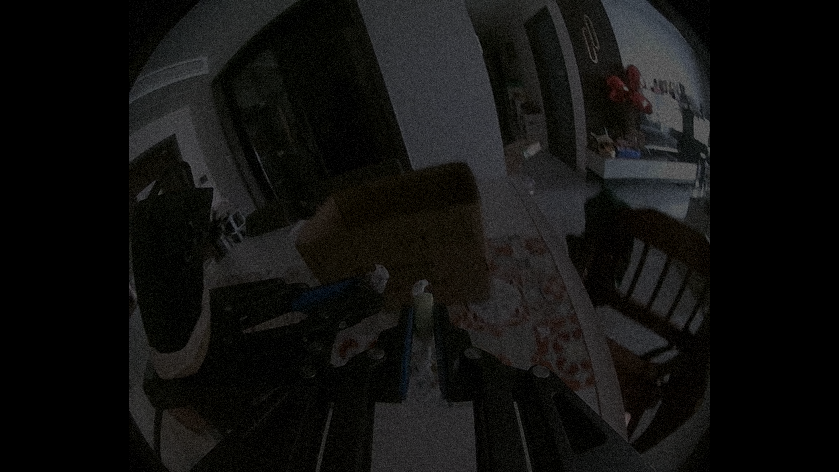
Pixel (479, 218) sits 8.5 inches from the camera.
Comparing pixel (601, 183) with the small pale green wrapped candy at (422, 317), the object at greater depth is pixel (601, 183).
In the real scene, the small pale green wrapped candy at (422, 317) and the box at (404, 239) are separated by 5.2 inches, point to point.
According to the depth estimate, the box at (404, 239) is 9.2 inches from the camera.
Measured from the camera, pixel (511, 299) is 11.3 inches away.
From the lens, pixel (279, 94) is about 45.4 inches away.
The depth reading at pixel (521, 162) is 65.4 inches.
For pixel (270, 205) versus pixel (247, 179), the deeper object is pixel (247, 179).
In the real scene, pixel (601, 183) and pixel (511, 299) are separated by 87.4 inches, point to point.
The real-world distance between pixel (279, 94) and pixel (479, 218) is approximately 75.7 inches.
